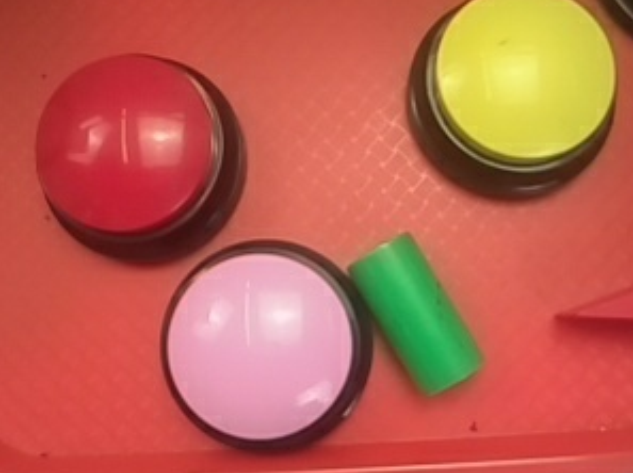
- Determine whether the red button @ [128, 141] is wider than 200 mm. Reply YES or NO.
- NO.
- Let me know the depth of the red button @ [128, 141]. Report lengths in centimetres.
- 27.1 cm.
